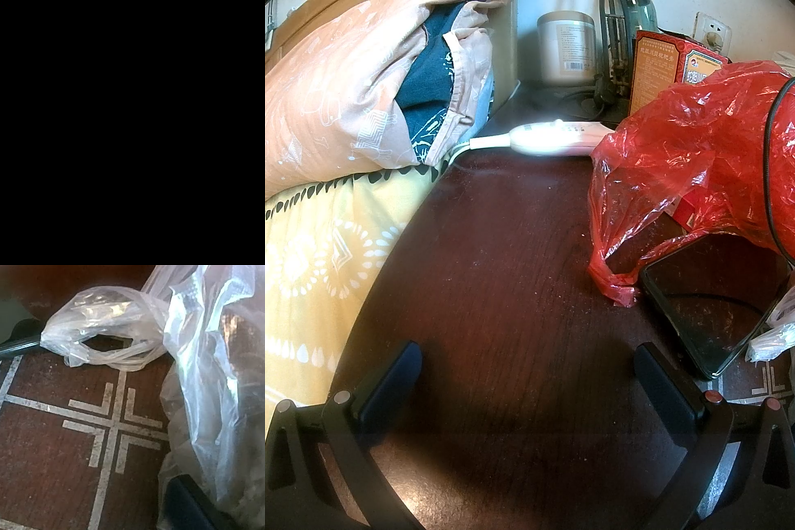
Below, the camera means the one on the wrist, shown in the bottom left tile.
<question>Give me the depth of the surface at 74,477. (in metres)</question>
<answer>0.117 m.</answer>
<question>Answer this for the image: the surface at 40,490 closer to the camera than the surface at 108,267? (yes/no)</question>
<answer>Yes.</answer>
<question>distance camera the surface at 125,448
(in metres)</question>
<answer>0.131 m.</answer>
